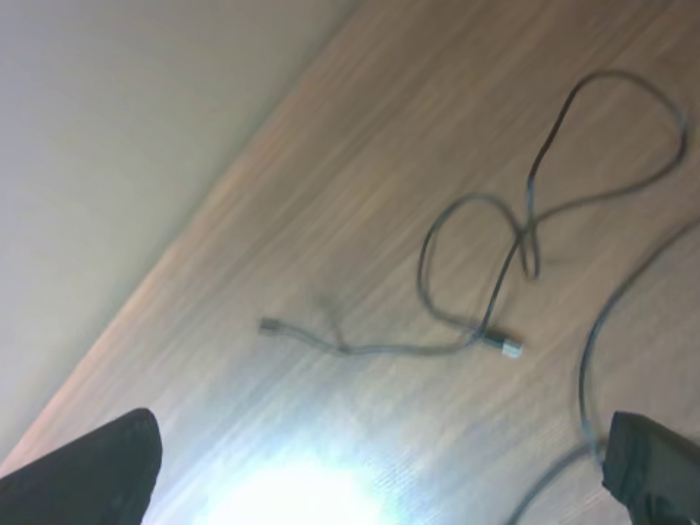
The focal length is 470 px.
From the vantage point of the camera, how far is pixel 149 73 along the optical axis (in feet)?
1.495

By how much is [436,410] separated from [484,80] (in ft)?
0.926

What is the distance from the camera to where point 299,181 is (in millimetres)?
497

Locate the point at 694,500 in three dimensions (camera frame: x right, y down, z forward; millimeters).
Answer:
(52, 36, 67)

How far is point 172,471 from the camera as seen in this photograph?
0.520 meters

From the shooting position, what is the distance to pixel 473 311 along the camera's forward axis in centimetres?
37.2

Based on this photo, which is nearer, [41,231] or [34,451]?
[41,231]

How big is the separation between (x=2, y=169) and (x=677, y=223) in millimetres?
556

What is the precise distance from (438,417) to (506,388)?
0.199 feet

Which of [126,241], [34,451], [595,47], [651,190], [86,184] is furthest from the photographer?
[34,451]

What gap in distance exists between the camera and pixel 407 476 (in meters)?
0.377

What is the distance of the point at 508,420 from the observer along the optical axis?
0.342m

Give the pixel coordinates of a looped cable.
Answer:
(514, 250)

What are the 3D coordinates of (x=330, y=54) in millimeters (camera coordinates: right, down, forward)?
(-20, -222, 506)

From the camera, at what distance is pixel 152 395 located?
22.03 inches

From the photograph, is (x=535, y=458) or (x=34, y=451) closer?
(x=535, y=458)

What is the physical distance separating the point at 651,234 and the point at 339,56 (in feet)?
1.151

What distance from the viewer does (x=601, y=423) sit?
1.010 ft
